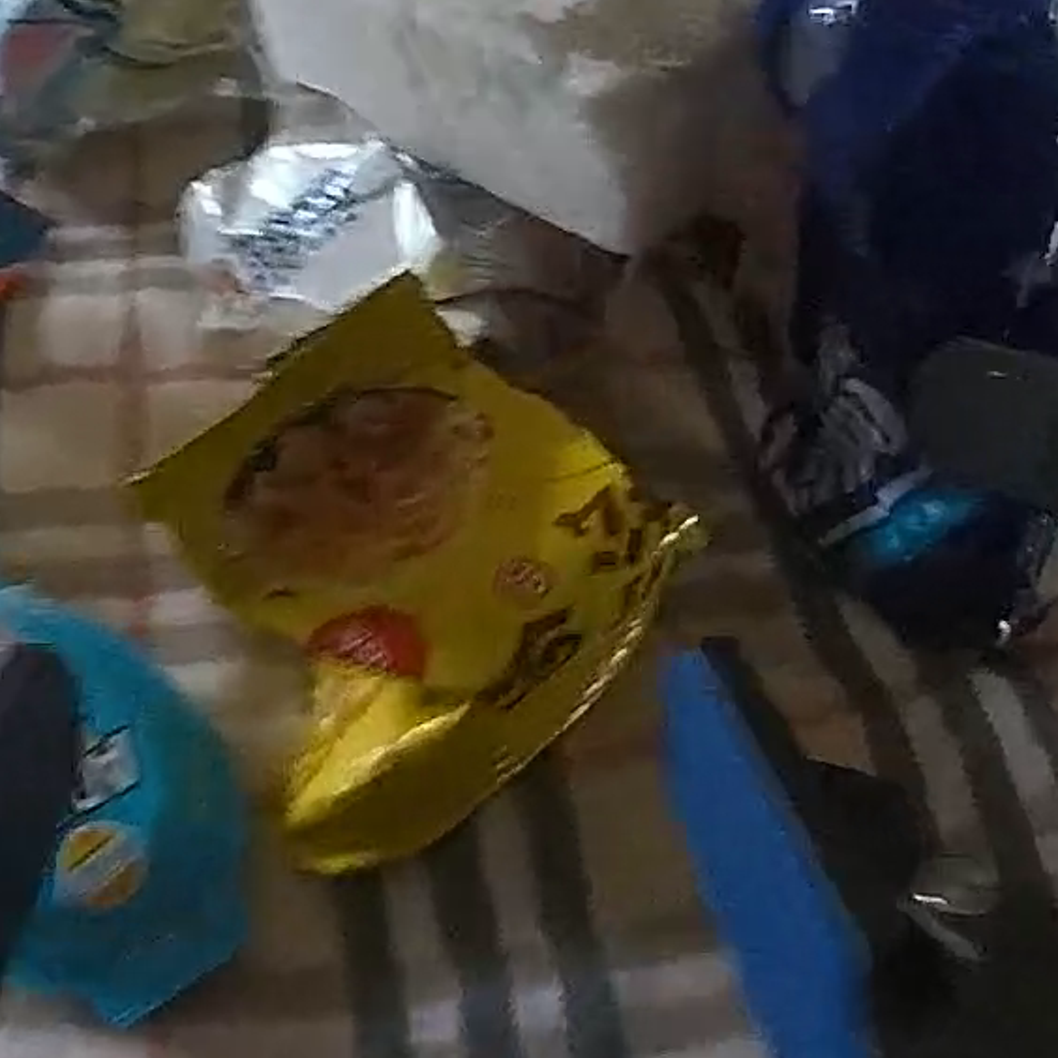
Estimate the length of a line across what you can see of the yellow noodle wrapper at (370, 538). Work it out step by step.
Physical span ~ 4.8 cm
Opposite edges: (252, 395), (543, 748)
Apparent span = sqrt((543 - 252)**2 + (748 - 395)**2) = 457 px
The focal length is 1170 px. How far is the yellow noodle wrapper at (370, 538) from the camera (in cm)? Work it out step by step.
Distance = focal length * physical span / apparent span = 1170 * 4.8 / 457 = 12.3 cm
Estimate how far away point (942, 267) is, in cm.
12.4
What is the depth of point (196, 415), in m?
0.16
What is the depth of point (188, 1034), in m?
0.10
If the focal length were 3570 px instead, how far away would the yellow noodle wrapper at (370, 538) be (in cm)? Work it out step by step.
Distance = focal length * physical span / apparent span = 3570 * 4.8 / 457 = 37.5 cm
